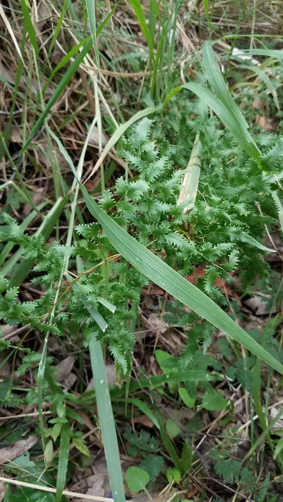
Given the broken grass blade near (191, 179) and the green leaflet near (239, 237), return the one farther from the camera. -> the broken grass blade
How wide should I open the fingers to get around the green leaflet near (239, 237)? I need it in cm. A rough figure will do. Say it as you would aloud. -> one centimetre
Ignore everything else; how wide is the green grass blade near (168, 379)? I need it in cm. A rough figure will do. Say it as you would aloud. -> one centimetre
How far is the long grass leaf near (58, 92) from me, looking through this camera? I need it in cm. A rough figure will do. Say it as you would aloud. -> forty-eight centimetres
